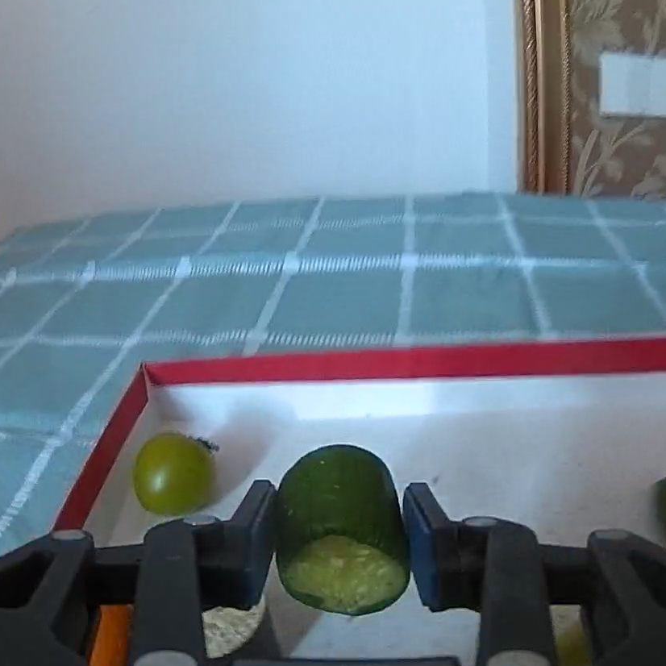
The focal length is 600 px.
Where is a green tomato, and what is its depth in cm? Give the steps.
Location: (172, 465)
Edges: (133, 471), (215, 476)
Apparent span = sqrt((215 - 133)**2 + (476 - 471)**2) = 82 px
Physical span ~ 3.3 cm
Depth = focal length * physical span / apparent span = 600 * 3.3 / 82 = 24.1 cm
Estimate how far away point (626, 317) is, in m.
0.36
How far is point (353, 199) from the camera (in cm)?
59.1
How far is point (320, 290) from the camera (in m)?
0.42
